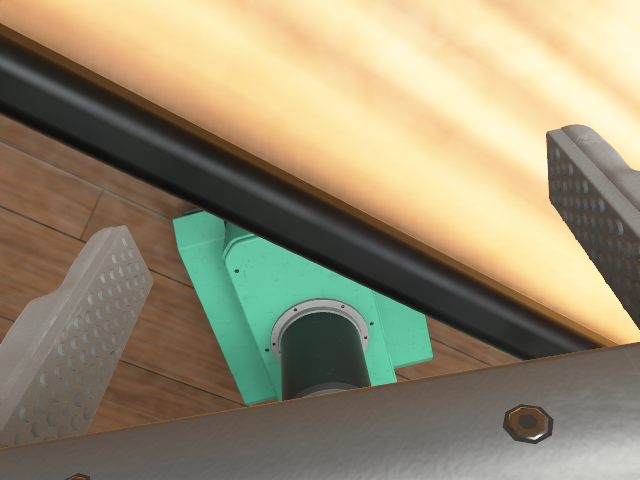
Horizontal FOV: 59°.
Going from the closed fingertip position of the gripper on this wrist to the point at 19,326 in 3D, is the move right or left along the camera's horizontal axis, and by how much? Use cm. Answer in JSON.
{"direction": "left", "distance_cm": 6.8}

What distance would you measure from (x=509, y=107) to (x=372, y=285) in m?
0.106

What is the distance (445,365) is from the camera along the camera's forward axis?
1.524 m

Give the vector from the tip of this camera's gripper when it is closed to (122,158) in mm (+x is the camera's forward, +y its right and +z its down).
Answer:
(80, -84, -26)

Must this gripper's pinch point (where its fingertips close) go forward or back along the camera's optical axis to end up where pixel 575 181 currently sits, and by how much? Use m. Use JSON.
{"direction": "back", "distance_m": 0.030}

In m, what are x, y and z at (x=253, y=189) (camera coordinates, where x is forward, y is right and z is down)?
(0.244, -0.029, -0.022)

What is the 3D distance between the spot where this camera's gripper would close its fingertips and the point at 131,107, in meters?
0.119

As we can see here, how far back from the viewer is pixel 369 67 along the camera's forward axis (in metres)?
0.253

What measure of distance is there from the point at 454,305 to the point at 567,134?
159 mm

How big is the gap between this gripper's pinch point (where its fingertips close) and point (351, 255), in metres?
0.112

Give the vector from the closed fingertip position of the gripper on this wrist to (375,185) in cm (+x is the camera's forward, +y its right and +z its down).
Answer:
(12.8, 2.4, -1.9)

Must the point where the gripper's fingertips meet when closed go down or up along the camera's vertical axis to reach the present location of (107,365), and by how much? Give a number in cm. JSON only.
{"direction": "down", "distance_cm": 3.6}

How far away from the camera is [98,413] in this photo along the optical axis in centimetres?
150.4

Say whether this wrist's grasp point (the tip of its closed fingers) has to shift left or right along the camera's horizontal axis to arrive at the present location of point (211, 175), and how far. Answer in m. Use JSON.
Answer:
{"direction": "left", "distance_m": 0.049}

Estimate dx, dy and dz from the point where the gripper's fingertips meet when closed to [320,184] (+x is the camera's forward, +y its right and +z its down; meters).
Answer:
(0.125, -0.003, -0.020)

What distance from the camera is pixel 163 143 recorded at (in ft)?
0.760

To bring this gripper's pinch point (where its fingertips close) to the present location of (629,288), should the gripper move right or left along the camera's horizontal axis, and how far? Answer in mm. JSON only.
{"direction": "right", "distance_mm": 53}

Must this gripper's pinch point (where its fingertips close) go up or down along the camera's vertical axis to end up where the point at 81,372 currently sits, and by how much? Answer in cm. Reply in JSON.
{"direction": "down", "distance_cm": 3.6}

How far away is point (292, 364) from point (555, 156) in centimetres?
90.2

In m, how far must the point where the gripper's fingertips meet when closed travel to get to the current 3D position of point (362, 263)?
0.116
